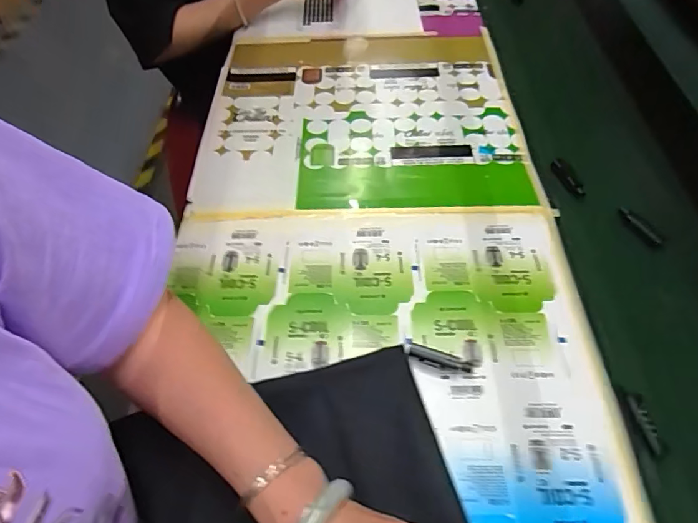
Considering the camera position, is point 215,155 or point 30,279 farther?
point 215,155

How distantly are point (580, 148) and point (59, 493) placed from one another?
73.2cm

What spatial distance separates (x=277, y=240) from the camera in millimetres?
513

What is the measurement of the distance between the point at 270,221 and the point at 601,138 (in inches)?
20.16

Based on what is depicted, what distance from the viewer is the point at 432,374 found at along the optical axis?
1.391 feet

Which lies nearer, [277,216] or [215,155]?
[277,216]

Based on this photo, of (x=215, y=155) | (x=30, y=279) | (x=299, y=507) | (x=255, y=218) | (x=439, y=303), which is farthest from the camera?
(x=215, y=155)

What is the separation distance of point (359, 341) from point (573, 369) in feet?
0.613

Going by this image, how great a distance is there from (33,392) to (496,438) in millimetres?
322

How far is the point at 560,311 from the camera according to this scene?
45.8 cm

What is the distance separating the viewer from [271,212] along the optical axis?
540 millimetres

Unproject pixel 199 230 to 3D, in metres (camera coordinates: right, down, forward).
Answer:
(-0.163, -0.034, 0.522)

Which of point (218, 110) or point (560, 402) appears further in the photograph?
point (218, 110)

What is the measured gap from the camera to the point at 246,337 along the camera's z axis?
0.449 m

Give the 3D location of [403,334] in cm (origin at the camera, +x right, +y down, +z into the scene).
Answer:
(5.0, 6.7, 44.7)

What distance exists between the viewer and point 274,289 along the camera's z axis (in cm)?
48.1

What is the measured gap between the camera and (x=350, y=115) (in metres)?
0.627

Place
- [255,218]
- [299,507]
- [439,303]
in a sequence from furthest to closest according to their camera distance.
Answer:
[255,218] > [439,303] > [299,507]

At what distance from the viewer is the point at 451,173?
565 mm

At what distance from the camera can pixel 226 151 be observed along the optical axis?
59.4 cm

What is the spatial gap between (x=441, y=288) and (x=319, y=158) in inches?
8.93

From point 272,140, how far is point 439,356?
0.346 meters

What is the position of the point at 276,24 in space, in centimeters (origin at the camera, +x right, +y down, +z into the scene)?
(-11.6, -38.0, 75.8)
